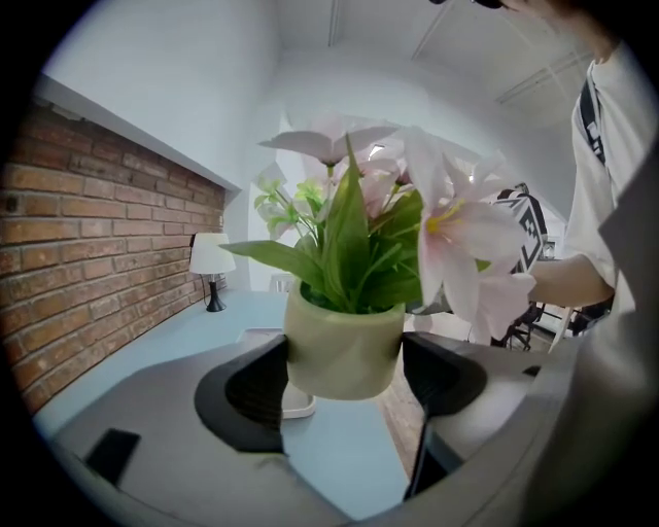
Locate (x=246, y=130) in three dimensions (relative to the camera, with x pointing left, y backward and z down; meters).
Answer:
(0.586, -0.743, -0.846)

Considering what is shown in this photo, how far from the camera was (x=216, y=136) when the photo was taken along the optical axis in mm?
505

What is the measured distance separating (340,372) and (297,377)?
36 mm

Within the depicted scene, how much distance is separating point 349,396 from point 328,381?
0.85 inches

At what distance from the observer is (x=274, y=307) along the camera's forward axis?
0.71 metres

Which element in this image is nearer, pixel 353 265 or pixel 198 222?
pixel 353 265

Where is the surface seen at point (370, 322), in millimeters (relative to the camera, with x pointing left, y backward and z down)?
(-19, -85, 36)

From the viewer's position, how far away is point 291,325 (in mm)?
96

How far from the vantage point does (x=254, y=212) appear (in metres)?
0.97

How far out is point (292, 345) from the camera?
0.10 m

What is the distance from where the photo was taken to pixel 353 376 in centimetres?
8.8

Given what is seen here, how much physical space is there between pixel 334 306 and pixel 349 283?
0.061ft

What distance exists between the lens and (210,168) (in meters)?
0.53

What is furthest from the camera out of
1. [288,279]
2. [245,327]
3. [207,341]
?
[288,279]

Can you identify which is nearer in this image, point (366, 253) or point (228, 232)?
point (366, 253)

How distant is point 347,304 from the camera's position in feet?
0.32

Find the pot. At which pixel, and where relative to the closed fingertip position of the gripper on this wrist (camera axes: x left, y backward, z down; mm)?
(342, 355), offset (5, 24, 5)
